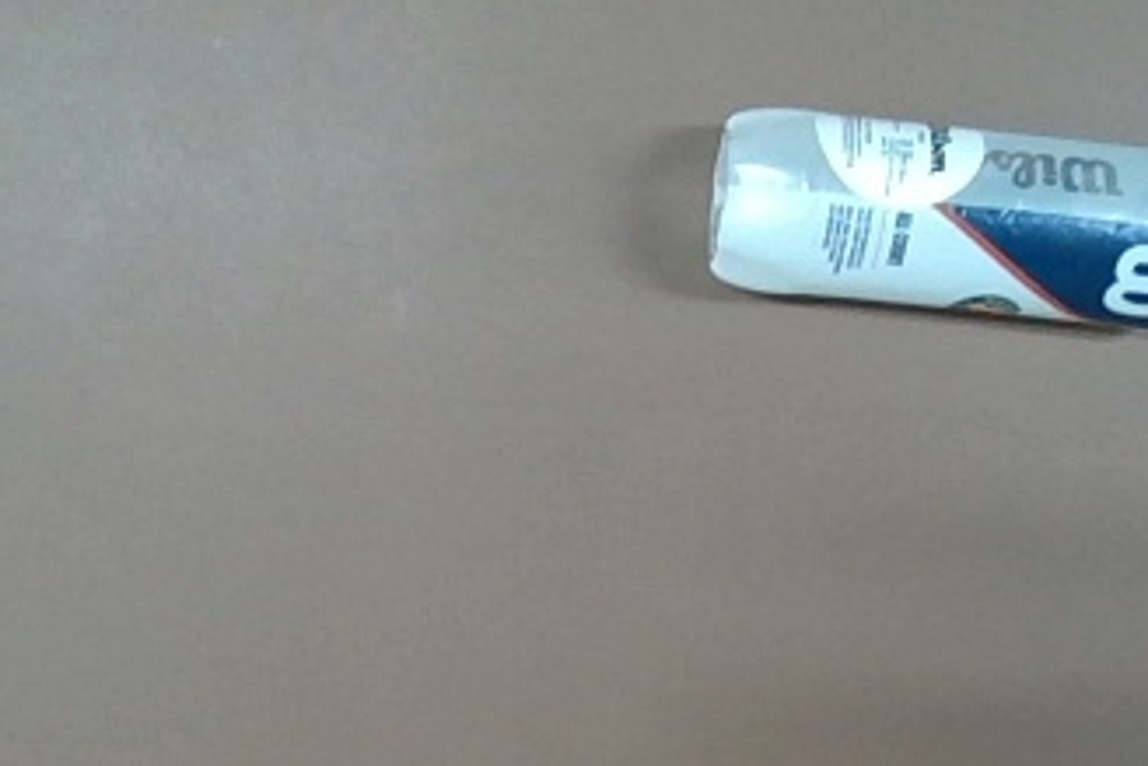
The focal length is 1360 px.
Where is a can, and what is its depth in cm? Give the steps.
Location: (974, 218)
Opposite edges: (969, 314), (987, 129)
Size in the image = √((987 − 969)² + (314 − 129)²) = 186 px
Actual size ≈ 7.4 cm
Depth = focal length × actual size ÷ size in the image = 1360 × 7.4 ÷ 186 = 54.1 cm
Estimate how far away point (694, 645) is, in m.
0.654
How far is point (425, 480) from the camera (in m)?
0.639
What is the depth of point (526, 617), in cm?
65.2
